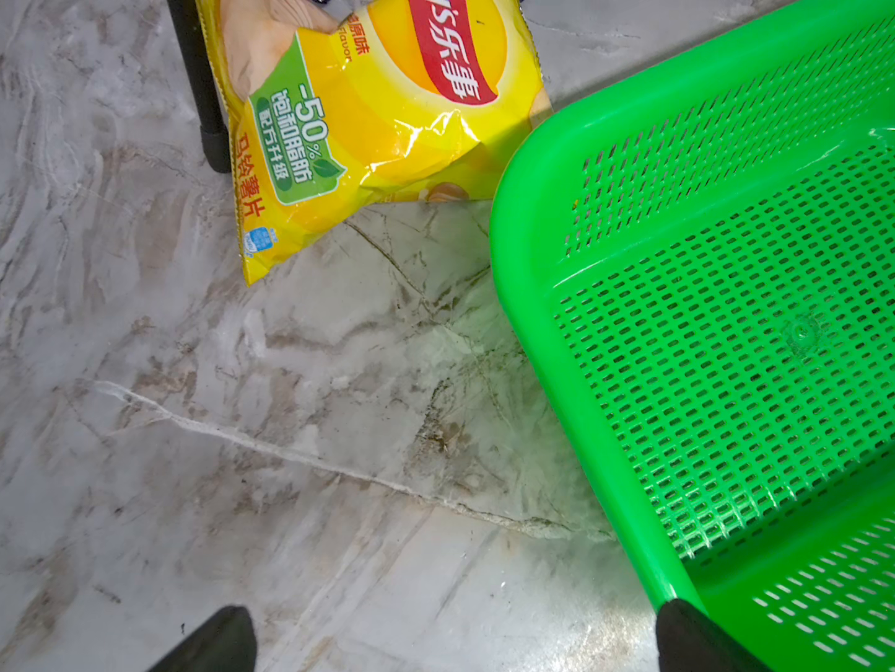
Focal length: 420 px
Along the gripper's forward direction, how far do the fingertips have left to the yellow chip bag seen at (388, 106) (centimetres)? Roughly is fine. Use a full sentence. In the pointing direction, the distance still to close between the jaws and the yellow chip bag seen at (388, 106) is 17 cm.
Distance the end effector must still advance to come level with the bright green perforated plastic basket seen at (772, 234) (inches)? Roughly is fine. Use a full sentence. In the gripper's forward direction, the gap from the tips to the bright green perforated plastic basket seen at (772, 234) measures 9 in.
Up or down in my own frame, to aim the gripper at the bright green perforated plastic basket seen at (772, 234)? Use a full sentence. To aim directly at the bright green perforated plastic basket seen at (772, 234), the end effector must shift, in its own frame, up.
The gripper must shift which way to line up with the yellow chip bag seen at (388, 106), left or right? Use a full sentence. To center on the yellow chip bag seen at (388, 106), the arm must translate left.
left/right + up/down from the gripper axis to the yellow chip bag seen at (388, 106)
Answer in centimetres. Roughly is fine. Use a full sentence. Aligning the claw with the yellow chip bag seen at (388, 106) in the gripper frame takes 3 cm to the left and 11 cm up.
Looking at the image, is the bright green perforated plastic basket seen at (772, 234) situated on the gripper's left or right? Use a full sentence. To center on the bright green perforated plastic basket seen at (772, 234), the arm must translate right.
